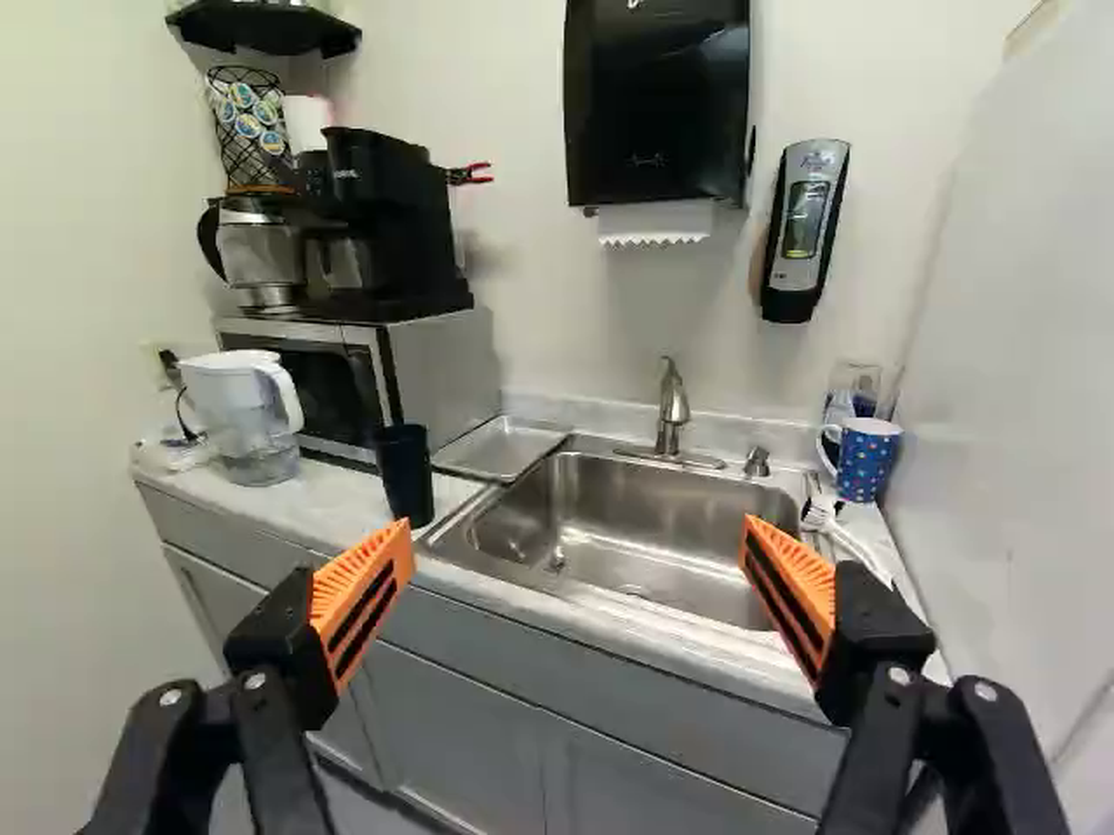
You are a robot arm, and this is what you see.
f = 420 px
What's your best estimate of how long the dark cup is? Best guess, 17.9 centimetres.
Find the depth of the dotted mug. Somewhere near 70.4 centimetres.
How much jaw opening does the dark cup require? 7.7 centimetres, roughly.
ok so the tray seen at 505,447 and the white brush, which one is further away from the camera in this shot Farther: the tray
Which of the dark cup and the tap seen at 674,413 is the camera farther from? That would be the tap.
